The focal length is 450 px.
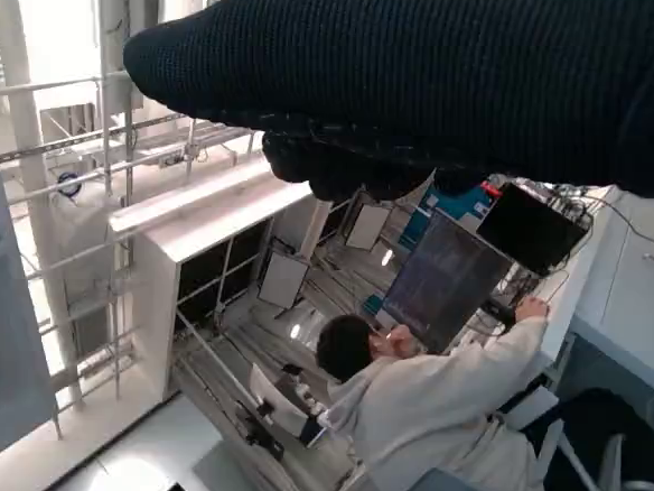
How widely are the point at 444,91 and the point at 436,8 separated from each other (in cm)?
1.1

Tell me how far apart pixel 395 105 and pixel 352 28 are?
0.01 meters

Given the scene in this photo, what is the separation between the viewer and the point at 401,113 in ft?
0.21

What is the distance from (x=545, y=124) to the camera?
0.185 feet

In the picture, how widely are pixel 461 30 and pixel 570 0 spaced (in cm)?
1.3

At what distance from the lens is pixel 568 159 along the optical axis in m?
0.06

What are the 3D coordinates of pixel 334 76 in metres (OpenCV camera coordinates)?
(0.001, -0.025, 0.066)

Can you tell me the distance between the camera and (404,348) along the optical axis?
1.21 meters

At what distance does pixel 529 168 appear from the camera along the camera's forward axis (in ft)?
0.20

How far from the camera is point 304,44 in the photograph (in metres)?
0.07

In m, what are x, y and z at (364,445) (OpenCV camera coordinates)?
(0.082, 0.439, 0.988)

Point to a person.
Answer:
(428, 388)

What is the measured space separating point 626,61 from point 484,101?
16mm

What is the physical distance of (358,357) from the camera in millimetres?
1198

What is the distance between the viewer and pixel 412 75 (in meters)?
0.06
